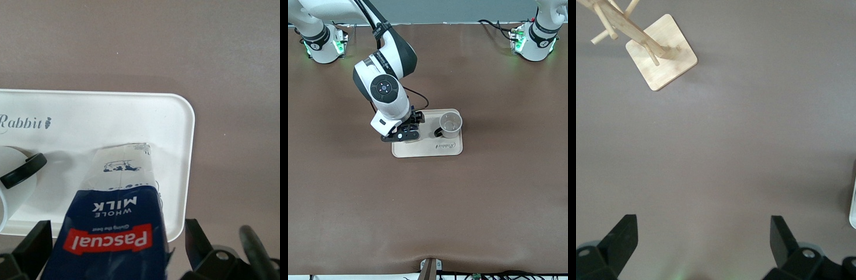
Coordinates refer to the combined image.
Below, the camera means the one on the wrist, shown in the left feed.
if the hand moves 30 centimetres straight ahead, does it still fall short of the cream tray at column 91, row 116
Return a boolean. false
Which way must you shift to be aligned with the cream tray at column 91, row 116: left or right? For alignment with the cream tray at column 91, row 116, the direction of travel is left.
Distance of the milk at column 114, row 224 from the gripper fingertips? The gap between the jaw tips and the milk at column 114, row 224 is about 3.5 centimetres.
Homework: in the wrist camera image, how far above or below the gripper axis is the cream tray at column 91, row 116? Looking through the wrist camera, the vertical separation between the gripper's forward line and the cream tray at column 91, row 116 is 7.5 centimetres up.
